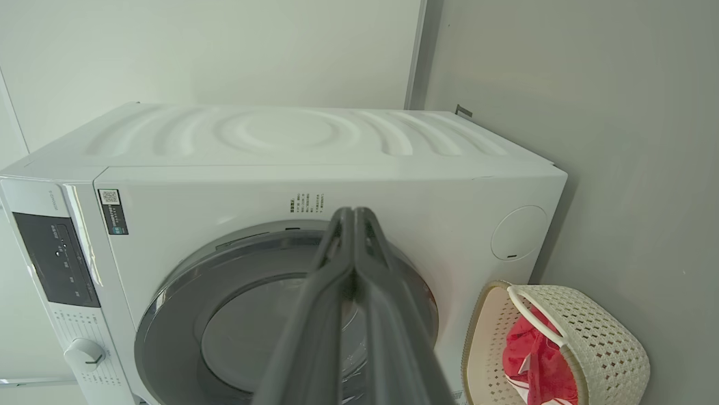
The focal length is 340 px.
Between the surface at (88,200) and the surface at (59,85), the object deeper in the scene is the surface at (59,85).
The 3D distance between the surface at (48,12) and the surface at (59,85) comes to 143 mm.
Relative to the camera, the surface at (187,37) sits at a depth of 664 mm.
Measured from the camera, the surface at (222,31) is 677 mm away.
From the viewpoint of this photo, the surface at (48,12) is 587 mm away.
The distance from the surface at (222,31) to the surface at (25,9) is 380 mm.
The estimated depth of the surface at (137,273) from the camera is 345 mm.
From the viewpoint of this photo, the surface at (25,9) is 577 mm away.
